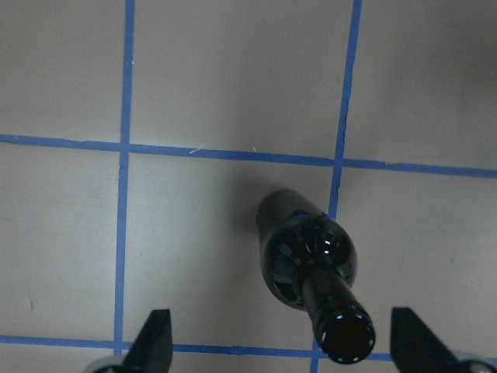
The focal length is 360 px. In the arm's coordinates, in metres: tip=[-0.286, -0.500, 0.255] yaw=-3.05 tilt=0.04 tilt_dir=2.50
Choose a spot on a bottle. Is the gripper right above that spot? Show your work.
Bottle: at (307, 256)
Spot straight below the gripper: (262, 242)
Error right in the picture ~ 0.030 m
Error up in the picture ~ -0.001 m
Picture right, in the arm's axes = (cos(yaw), sin(yaw)) = (cos(-3.05), sin(-3.05)) = (-0.996, -0.091)
Picture up, in the arm's axes = (-sin(yaw), cos(yaw)) = (0.091, -0.996)
Move = error right * picture right + error up * picture up = 0.030 * (-0.996, -0.091) + (-0.001) * (0.091, -0.996) = (-0.030, -0.002) m
New position = tip + move = (-0.286, -0.500) + (-0.030, -0.002) = (-0.316, -0.502) m
Length of the move = sqrt((-0.030)**2 + (-0.002)**2) = 0.030 m
Lined up (within 0.02 m)? 0.030 >= 0.02, so no
